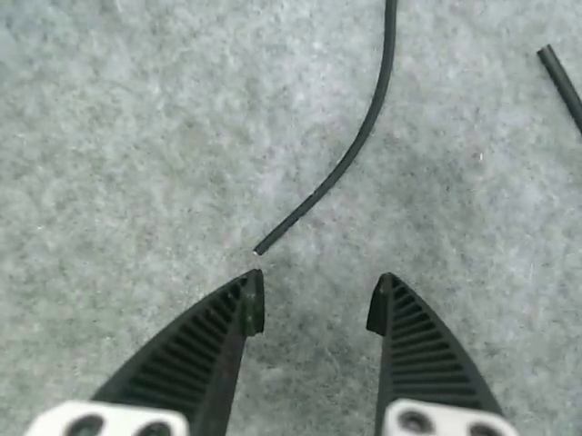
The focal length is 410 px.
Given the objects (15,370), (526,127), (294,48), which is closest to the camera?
(15,370)

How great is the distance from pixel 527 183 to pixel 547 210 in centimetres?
1.4

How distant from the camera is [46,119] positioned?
124 mm

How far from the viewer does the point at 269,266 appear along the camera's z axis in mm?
140

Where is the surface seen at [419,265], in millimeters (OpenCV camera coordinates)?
(45, 18, 154)

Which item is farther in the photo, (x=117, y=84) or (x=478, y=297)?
(x=478, y=297)

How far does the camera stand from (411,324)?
0.105m

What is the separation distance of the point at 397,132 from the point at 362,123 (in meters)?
0.015

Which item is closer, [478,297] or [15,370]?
[15,370]

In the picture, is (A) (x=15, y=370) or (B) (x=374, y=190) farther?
(B) (x=374, y=190)

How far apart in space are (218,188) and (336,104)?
5.3 centimetres

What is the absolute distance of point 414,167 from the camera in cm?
15.6

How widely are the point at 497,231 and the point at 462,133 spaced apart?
0.041 meters

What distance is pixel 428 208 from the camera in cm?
15.6

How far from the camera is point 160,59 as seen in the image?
0.134 meters

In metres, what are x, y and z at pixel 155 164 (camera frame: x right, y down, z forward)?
(-0.046, -0.017, 0.132)

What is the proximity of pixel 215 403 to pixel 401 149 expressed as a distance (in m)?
0.110

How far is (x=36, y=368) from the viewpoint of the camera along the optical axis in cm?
12.1

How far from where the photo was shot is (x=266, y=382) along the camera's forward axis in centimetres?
13.7

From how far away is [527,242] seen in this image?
0.167 meters

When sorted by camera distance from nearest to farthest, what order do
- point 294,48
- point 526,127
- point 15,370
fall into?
point 15,370
point 294,48
point 526,127

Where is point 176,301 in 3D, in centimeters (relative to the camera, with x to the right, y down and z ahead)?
(-3.9, 2.7, 13.2)

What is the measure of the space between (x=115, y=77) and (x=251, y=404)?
0.374ft
